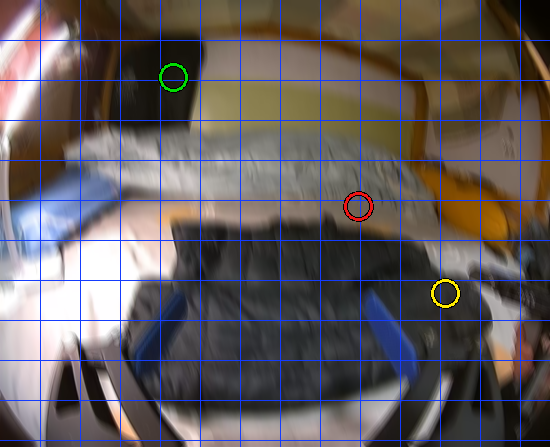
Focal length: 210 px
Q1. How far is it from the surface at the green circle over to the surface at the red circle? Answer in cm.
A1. 110.9 centimetres.

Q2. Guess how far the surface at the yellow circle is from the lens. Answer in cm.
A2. 25.1 centimetres.

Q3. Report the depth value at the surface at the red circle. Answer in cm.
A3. 83.1 centimetres.

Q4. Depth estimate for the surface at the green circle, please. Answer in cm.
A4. 78.7 centimetres.

